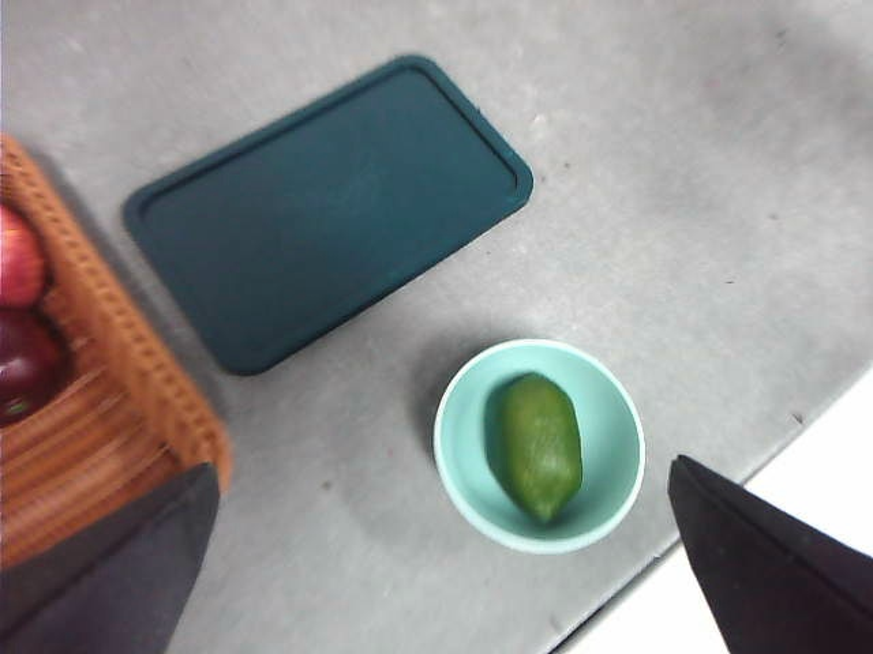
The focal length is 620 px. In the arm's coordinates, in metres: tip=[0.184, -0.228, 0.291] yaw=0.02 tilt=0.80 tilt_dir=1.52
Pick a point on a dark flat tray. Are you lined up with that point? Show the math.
Dark flat tray: at (329, 205)
Where the gripper would land if lowered straight down: (418, 571)
Offset right in the picture ≈ -0.070 m
Offset up in the picture ≈ 0.248 m
Picture right, in the arm's axes = (cos(yaw), sin(yaw)) = (cos(0.02), sin(0.02)) = (1.000, 0.020)
Picture up, in the arm's axes = (-sin(yaw), cos(yaw)) = (-0.020, 1.000)
Move = offset right × picture right + offset up × picture up = -0.070 × (1.000, 0.020) + 0.248 × (-0.020, 1.000) = (-0.075, 0.247) m
Goal = tip + move = (0.184, -0.228) + (-0.075, 0.247) = (0.109, 0.019) m
Length of the move = √((-0.075)² + 0.247²) = 0.258 m
Lined up (within 0.02 m)? 0.258 ≥ 0.02, so no
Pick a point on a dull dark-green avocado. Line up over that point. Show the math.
Dull dark-green avocado: at (535, 444)
Where the gripper would land if lowered straight down: (418, 571)
Offset right in the picture ≈ 0.065 m
Offset up in the picture ≈ 0.066 m
Picture right, in the arm's axes = (cos(yaw), sin(yaw)) = (cos(0.02), sin(0.02)) = (1.000, 0.020)
Picture up, in the arm's axes = (-sin(yaw), cos(yaw)) = (-0.020, 1.000)
Move = offset right × picture right + offset up × picture up = 0.065 × (1.000, 0.020) + 0.066 × (-0.020, 1.000) = (0.064, 0.067) m
Goal = tip + move = (0.184, -0.228) + (0.064, 0.067) = (0.248, -0.161) m
Length of the move = √(0.064² + 0.067²) = 0.093 m
Already lined up (within 0.02 m)? 0.093 ≥ 0.02, so no
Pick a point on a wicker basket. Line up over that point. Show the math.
Wicker basket: at (124, 369)
Where the gripper would land if lowered straight down: (418, 571)
Offset right in the picture ≈ -0.174 m
Offset up in the picture ≈ 0.106 m
Picture right, in the arm's axes = (cos(yaw), sin(yaw)) = (cos(0.02), sin(0.02)) = (1.000, 0.020)
Picture up, in the arm's axes = (-sin(yaw), cos(yaw)) = (-0.020, 1.000)
Move = offset right × picture right + offset up × picture up = -0.174 × (1.000, 0.020) + 0.106 × (-0.020, 1.000) = (-0.176, 0.103) m
Goal = tip + move = (0.184, -0.228) + (-0.176, 0.103) = (0.008, -0.125) m
Length of the move = √((-0.176)² + 0.103²) = 0.204 m
Already lined up (within 0.02 m)? 0.204 ≥ 0.02, so no
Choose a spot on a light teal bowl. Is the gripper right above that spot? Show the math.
Light teal bowl: at (463, 470)
Where the gripper would land if lowered straight down: (418, 571)
Offset right in the picture ≈ 0.025 m
Offset up in the picture ≈ 0.057 m
Picture right, in the arm's axes = (cos(yaw), sin(yaw)) = (cos(0.02), sin(0.02)) = (1.000, 0.020)
Picture up, in the arm's axes = (-sin(yaw), cos(yaw)) = (-0.020, 1.000)
Move = offset right × picture right + offset up × picture up = 0.025 × (1.000, 0.020) + 0.057 × (-0.020, 1.000) = (0.024, 0.058) m
Goal = tip + move = (0.184, -0.228) + (0.024, 0.058) = (0.208, -0.170) m
Length of the move = √(0.024² + 0.058²) = 0.063 m
Lined up (within 0.02 m)? 0.063 ≥ 0.02, so no
